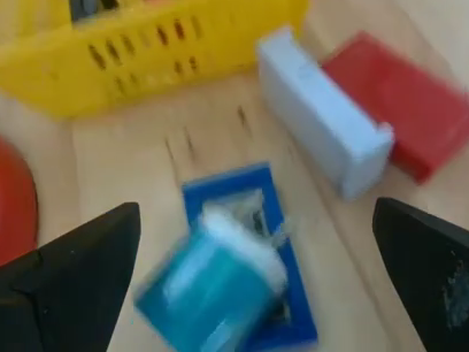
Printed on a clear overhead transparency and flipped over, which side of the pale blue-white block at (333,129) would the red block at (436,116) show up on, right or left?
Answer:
left
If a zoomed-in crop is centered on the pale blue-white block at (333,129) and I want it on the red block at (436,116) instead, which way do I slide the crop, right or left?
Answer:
right
